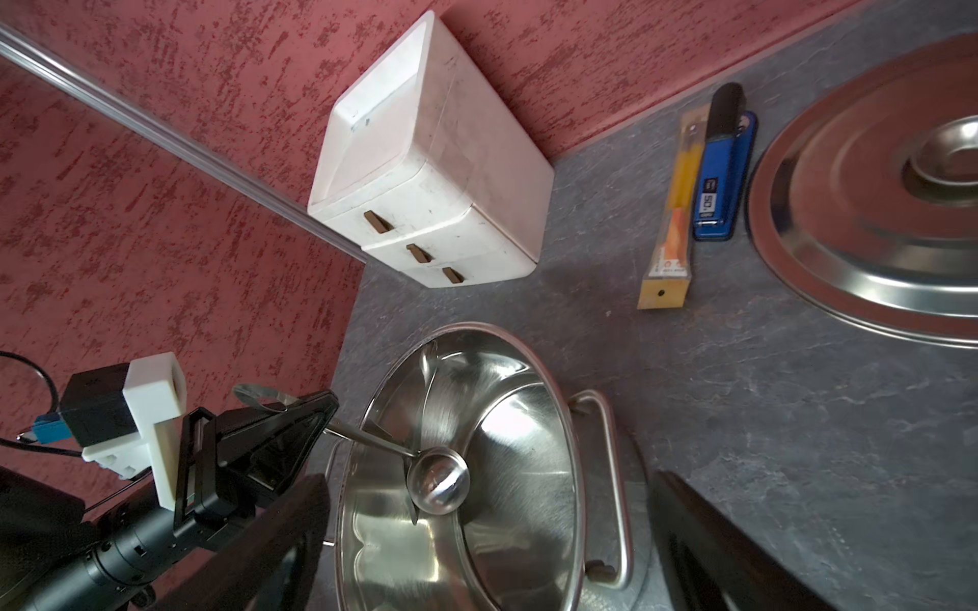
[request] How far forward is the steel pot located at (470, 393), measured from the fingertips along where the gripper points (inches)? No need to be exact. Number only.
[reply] 11
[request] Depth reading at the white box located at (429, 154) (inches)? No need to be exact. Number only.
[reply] 15
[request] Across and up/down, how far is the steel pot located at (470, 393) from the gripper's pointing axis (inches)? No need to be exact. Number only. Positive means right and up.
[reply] (-1, -8)
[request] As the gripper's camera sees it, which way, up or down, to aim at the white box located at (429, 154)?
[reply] up
